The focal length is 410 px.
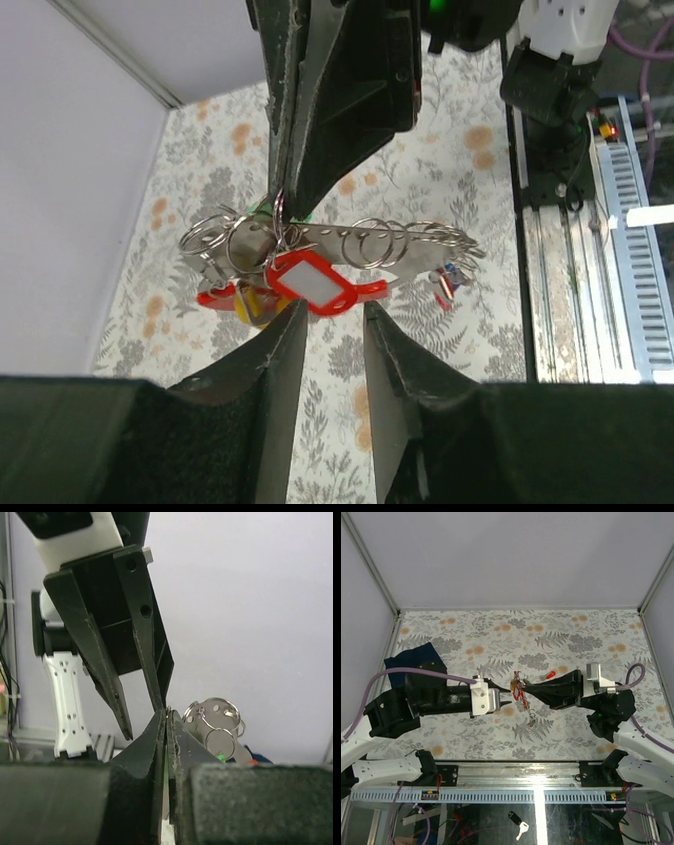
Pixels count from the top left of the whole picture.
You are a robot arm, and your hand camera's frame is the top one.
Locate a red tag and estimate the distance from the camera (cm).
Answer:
(311, 281), 15.1 cm

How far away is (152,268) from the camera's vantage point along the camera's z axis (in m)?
0.752

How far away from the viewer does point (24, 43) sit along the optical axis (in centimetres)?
68.4

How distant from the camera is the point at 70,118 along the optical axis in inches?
29.31

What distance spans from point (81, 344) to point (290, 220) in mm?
755

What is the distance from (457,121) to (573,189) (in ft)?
0.655

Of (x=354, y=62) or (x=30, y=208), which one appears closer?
(x=354, y=62)

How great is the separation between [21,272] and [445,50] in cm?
77.2

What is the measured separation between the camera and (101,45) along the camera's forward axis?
80.9 centimetres

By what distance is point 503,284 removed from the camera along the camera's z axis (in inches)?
19.13

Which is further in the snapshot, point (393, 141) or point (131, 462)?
point (393, 141)

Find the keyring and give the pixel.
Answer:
(357, 247)

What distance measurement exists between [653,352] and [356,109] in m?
0.408

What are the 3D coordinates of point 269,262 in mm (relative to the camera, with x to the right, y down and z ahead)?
(-25, 2, 147)

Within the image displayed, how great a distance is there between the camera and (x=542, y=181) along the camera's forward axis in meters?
0.502

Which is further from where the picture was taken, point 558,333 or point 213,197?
point 213,197

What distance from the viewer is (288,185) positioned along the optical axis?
0.138 meters

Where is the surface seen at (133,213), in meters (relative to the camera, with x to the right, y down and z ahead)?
(-0.428, -0.092, 0.844)

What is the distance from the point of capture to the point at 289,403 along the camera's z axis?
104 millimetres
